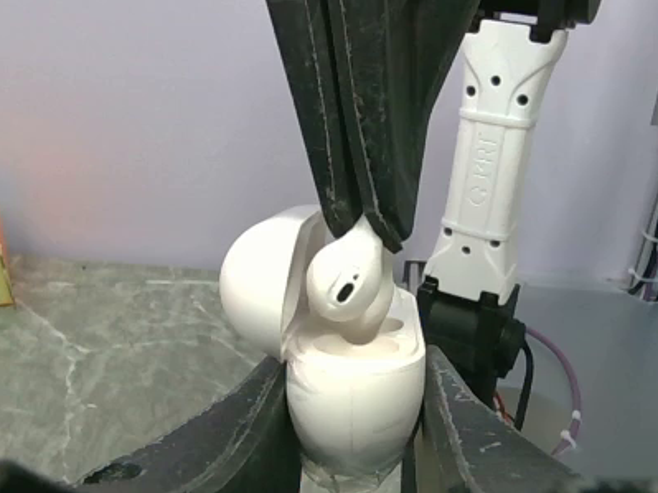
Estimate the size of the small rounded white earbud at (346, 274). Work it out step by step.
Physical size ~ 1.5 cm
Opposite edges: (326, 248), (382, 320)
Size in the image = sqrt((382 - 326)**2 + (320 - 248)**2) = 91 px
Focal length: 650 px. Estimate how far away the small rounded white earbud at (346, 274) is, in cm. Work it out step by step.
Depth = focal length * physical size / size in the image = 650 * 1.5 / 91 = 10.7 cm
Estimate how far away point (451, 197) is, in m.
0.46
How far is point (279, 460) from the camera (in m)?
0.09
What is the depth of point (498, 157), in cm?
43.6
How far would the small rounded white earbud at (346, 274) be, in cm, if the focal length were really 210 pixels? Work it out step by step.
Depth = focal length * physical size / size in the image = 210 * 1.5 / 91 = 3.5 cm
